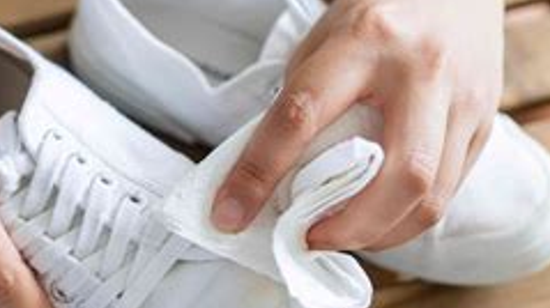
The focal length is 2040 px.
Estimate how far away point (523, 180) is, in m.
0.958
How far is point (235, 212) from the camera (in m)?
0.873
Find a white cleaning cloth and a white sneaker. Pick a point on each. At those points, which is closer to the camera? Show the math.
White cleaning cloth: pixel (286, 219), depth ≈ 85.7 cm
White sneaker: pixel (240, 65), depth ≈ 103.2 cm
Compare the depths: 85.7 < 103.2
Closer: white cleaning cloth
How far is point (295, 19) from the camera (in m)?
0.981
